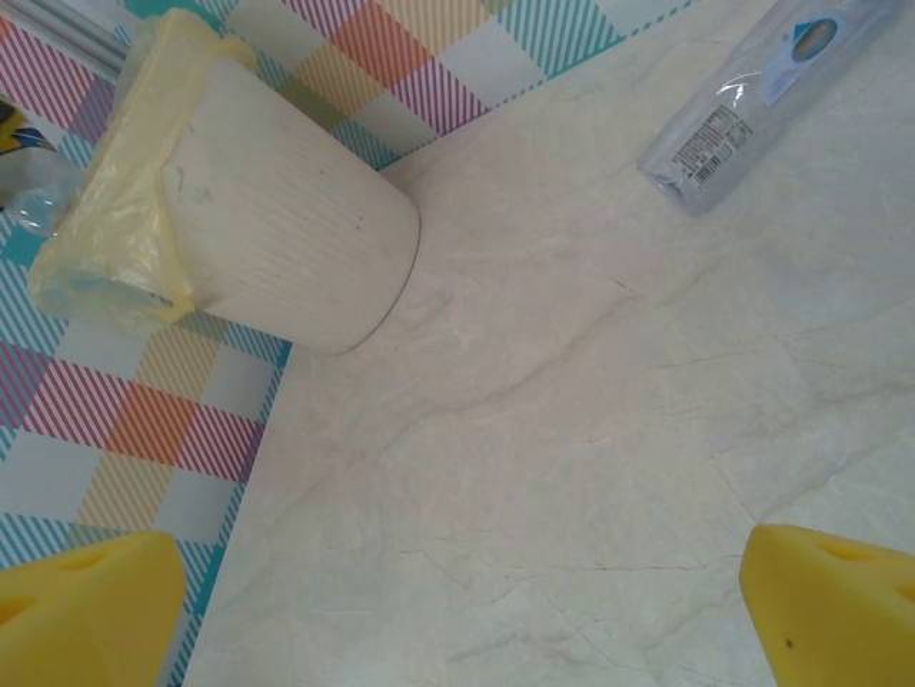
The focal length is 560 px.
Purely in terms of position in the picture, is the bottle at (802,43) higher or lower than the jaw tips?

higher

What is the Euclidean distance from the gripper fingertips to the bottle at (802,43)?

38.8 centimetres

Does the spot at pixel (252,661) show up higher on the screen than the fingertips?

no

